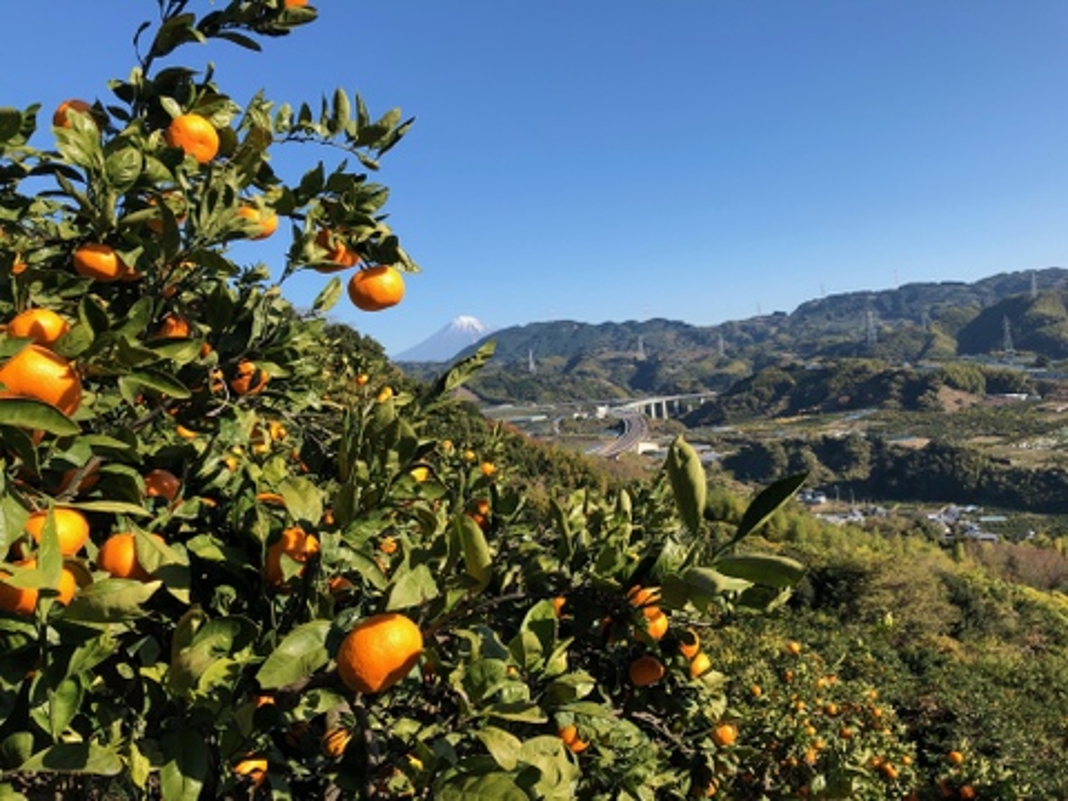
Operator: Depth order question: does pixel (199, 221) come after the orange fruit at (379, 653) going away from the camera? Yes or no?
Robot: Yes
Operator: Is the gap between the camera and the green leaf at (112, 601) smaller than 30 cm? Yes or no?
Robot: No
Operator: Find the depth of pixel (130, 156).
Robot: 80.7 cm.
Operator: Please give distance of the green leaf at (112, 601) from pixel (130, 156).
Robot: roughly 40.3 cm
